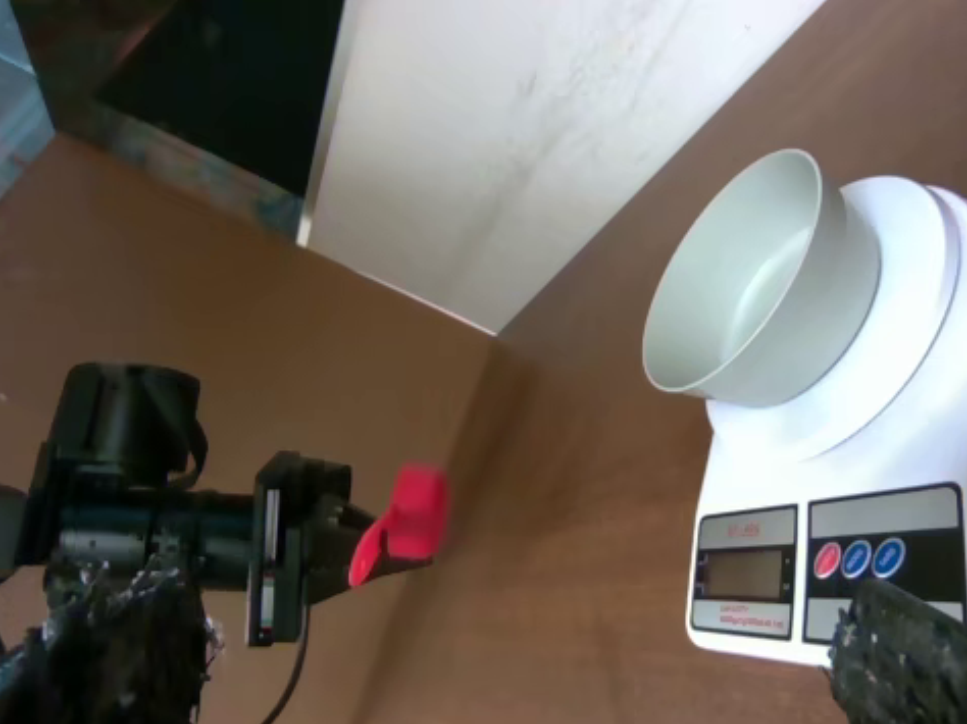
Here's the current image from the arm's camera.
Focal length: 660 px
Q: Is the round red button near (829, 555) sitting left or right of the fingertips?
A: right
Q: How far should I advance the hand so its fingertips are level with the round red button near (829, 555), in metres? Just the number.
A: 0.13
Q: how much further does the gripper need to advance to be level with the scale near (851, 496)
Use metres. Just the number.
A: 0.14
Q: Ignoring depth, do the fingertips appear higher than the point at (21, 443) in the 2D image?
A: no
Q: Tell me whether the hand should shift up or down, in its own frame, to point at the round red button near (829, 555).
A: down
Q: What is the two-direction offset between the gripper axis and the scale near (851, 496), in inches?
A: right: 5 and down: 3
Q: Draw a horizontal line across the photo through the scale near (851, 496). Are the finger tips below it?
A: yes
